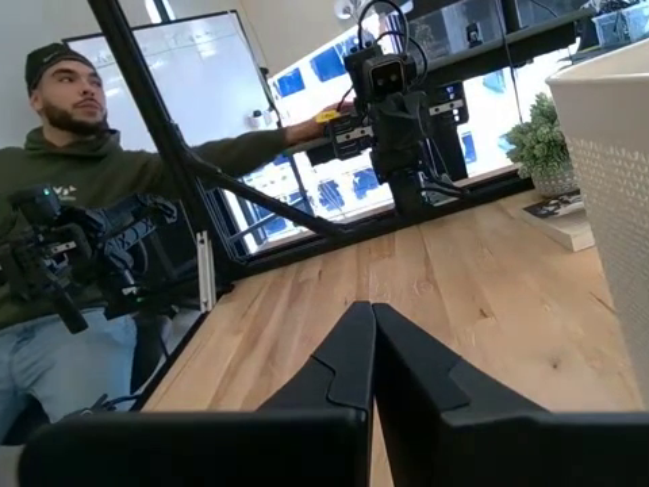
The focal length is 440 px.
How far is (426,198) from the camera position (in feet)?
2.481

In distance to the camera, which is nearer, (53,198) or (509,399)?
(509,399)

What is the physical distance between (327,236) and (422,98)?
313 mm

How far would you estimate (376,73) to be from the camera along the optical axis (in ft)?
1.885

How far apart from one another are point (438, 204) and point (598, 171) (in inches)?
21.37

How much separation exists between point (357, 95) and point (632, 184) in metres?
0.459

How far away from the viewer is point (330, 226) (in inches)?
31.25

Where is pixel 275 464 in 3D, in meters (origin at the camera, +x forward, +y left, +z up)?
(0.036, 0.004, -0.018)

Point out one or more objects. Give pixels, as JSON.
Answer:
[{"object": "seated person", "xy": [2, 179]}]

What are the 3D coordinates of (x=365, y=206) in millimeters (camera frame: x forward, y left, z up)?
(794, -75, 67)

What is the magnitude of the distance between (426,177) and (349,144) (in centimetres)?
22.7

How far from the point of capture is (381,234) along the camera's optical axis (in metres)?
0.773

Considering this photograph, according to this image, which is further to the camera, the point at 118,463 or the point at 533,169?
the point at 533,169

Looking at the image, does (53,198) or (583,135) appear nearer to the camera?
(583,135)

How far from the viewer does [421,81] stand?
24.39 inches

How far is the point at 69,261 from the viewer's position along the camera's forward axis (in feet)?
2.563

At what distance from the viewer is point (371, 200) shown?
0.790 metres

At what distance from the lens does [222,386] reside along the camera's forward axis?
0.494m
